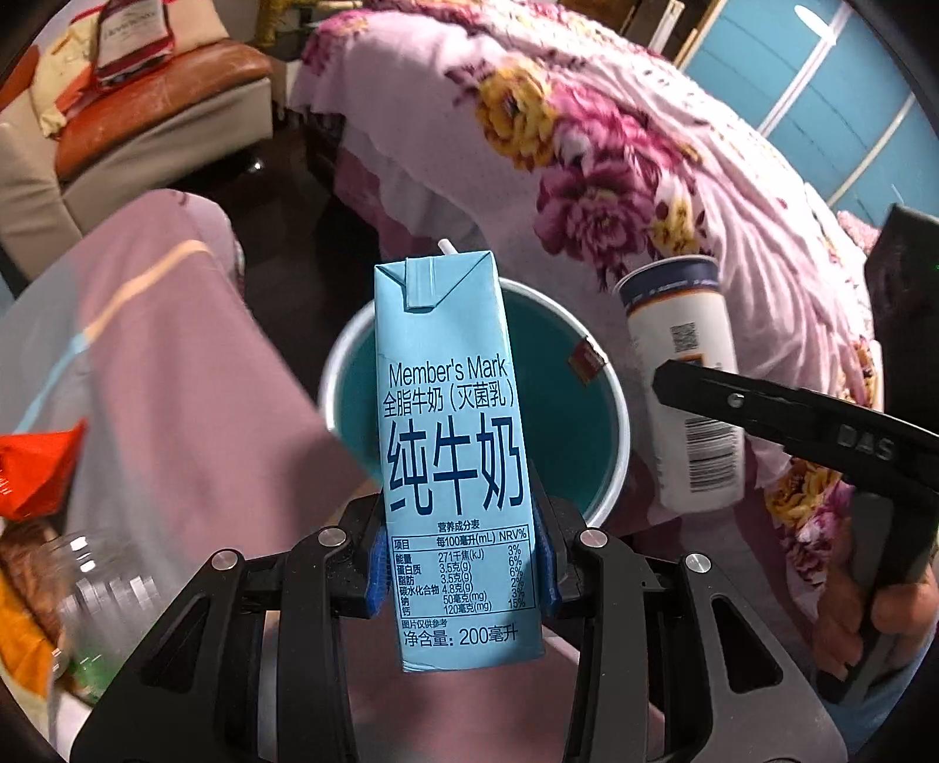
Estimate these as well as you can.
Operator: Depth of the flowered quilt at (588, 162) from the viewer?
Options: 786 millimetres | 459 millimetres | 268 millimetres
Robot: 268 millimetres
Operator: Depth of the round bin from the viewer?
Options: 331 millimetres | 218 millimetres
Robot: 331 millimetres
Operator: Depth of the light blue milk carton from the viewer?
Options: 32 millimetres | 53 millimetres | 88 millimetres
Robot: 88 millimetres
